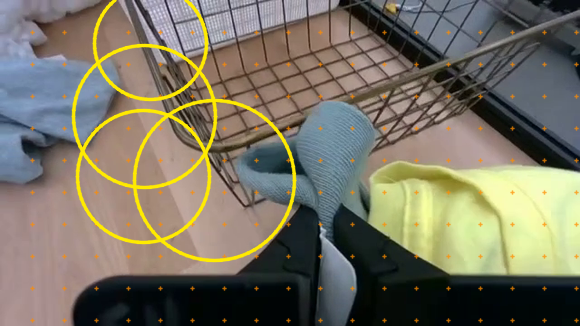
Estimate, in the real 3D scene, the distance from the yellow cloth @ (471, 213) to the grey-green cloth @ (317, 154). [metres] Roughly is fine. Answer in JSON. {"value_m": 0.09}
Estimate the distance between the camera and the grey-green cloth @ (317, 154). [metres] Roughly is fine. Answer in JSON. {"value_m": 0.10}
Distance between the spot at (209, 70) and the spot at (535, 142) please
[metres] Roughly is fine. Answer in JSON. {"value_m": 0.34}
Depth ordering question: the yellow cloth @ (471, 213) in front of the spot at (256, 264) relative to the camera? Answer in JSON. {"value": false}
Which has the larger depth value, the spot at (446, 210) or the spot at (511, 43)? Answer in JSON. {"value": "spot at (511, 43)"}
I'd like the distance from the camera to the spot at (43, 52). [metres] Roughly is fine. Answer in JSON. {"value_m": 0.36}
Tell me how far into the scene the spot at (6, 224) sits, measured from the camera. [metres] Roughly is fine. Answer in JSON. {"value_m": 0.23}
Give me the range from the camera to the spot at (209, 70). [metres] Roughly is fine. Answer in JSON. {"value_m": 0.33}
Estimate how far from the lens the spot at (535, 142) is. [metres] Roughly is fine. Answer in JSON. {"value_m": 0.26}
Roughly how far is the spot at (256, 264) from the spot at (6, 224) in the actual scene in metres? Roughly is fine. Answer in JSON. {"value_m": 0.28}
